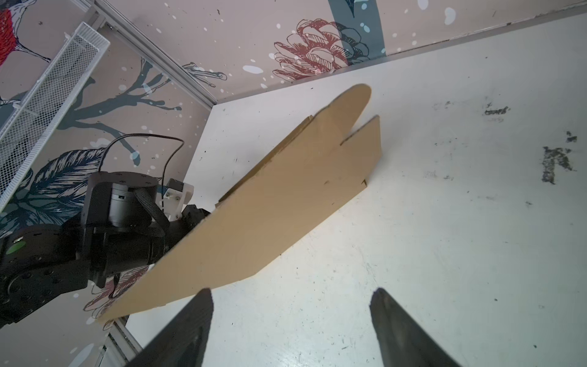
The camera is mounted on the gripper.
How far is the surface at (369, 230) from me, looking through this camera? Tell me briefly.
Its depth is about 13.3 inches.

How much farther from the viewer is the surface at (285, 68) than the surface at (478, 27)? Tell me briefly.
Roughly 8.3 inches farther from the camera.

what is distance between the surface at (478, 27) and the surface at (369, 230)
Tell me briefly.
roughly 15.7 inches

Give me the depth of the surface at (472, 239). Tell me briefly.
10.6 inches or so.

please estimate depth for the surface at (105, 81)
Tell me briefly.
Roughly 22.5 inches.

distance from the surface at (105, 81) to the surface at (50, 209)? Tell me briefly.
The distance is about 13.3 inches.

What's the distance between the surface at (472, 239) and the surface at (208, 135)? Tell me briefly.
I get 28.5 inches.

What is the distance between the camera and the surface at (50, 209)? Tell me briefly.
Around 19.9 inches.

